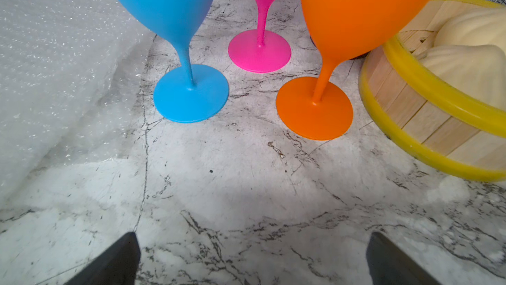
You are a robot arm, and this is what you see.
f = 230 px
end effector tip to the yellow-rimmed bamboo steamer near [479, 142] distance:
0.176 metres.
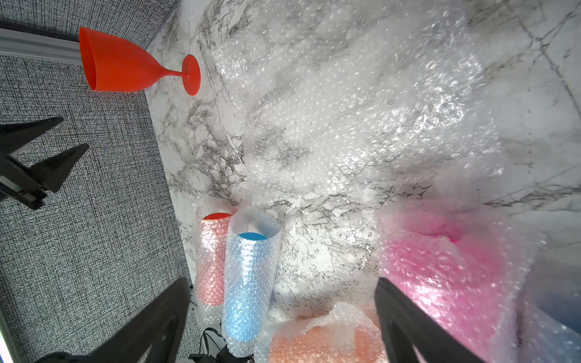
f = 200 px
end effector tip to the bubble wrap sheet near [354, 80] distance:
0.223 metres.
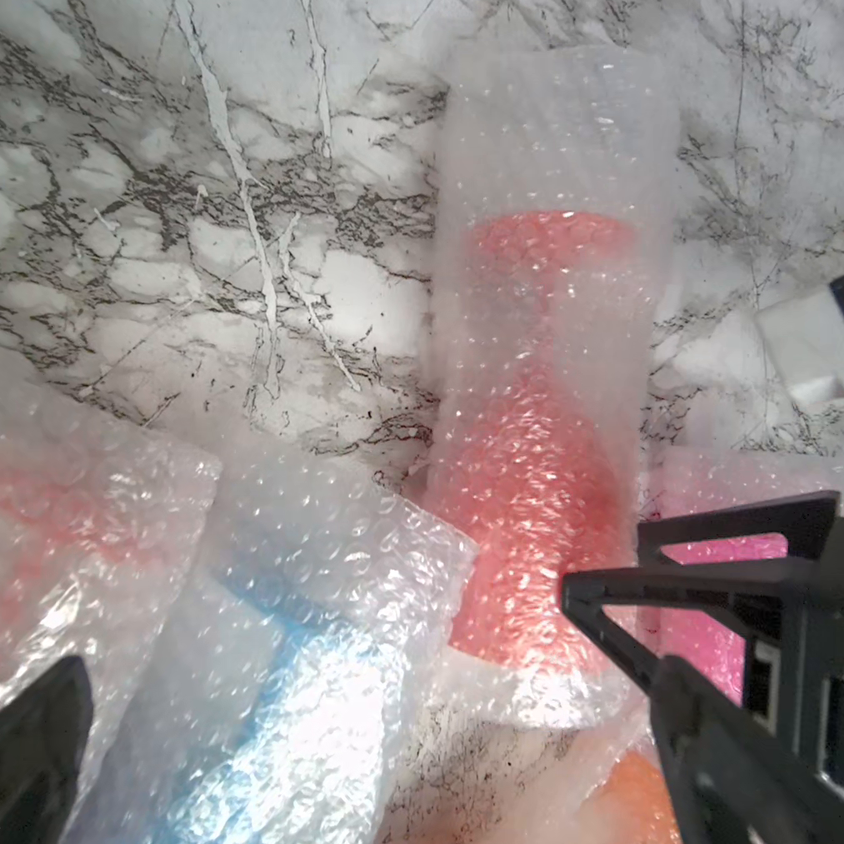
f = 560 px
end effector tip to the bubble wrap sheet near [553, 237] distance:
0.189 metres.
